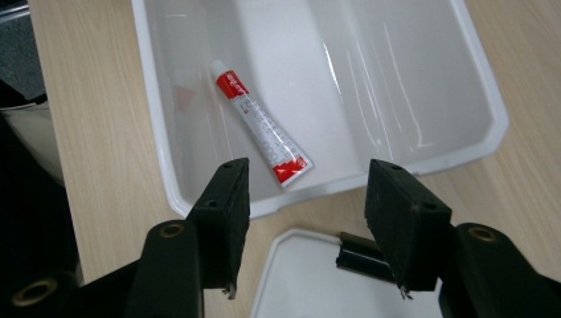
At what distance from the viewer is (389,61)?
27.4 cm

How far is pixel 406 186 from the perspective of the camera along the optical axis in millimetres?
80

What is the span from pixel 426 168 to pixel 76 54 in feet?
1.156

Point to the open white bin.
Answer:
(487, 105)

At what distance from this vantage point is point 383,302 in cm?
22.8

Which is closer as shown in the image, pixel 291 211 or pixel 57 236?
pixel 291 211

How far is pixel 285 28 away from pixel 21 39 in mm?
1246

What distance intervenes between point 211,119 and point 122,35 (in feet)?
0.454

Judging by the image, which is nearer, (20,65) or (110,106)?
(110,106)

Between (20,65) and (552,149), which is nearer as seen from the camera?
(552,149)

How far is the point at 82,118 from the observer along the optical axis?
0.292 meters

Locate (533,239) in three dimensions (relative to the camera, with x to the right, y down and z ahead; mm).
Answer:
(230, 73, 259)

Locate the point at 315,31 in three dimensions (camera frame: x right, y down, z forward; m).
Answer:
(0.037, -0.132, 0.296)

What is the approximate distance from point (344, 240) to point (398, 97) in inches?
5.62

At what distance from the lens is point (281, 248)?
238 millimetres

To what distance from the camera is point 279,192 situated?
267 millimetres

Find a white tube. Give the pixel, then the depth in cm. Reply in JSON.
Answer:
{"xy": [261, 123], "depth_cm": 26.5}

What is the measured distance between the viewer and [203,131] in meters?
0.286

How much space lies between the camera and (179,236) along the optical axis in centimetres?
6.5
